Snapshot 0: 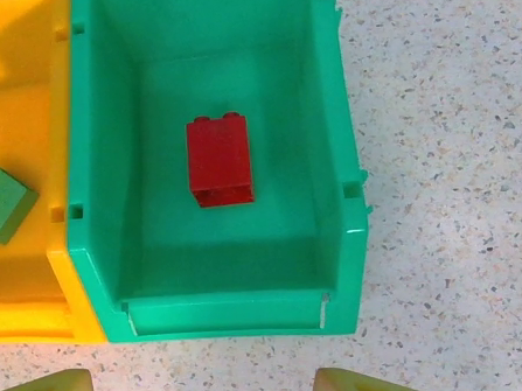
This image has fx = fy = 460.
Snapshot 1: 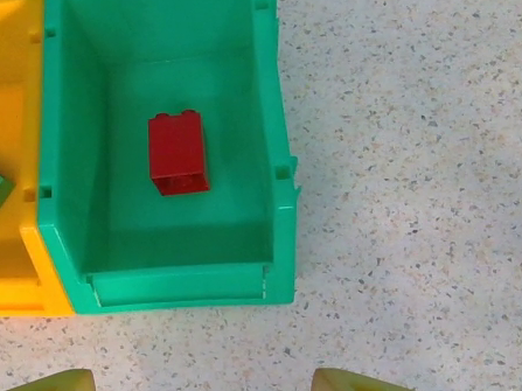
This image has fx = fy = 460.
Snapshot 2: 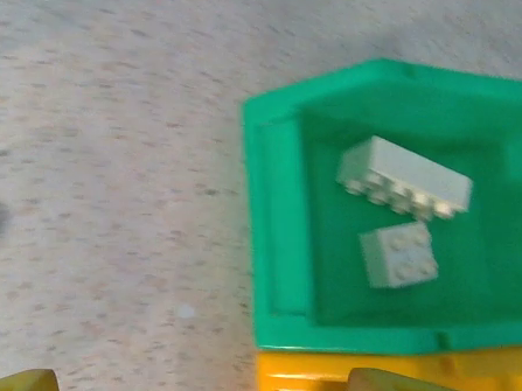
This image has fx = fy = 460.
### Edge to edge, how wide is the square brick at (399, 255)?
1.4 in

